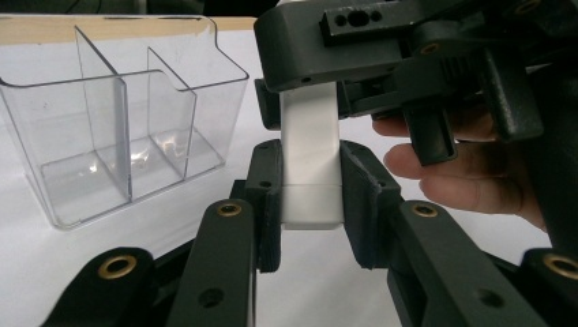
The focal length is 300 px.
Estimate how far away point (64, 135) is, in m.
0.136
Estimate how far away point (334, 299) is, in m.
0.200
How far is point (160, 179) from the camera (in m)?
0.208
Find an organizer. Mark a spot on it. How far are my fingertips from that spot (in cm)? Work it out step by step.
Where the fingertips would meet: at (315, 168), depth ≈ 11.2 cm
Organizer: at (123, 86), depth ≈ 13.9 cm
Forward = object depth − fingertip depth = 13.9 − 11.2 = 2.7 cm
Right of the fingertips ≈ -8.8 cm
Down from the fingertips ≈ -3.9 cm
Distance = √(forward² + right² + down²) = √(2.7² + (-8.8)² + (-3.9)²) = 10.0 cm
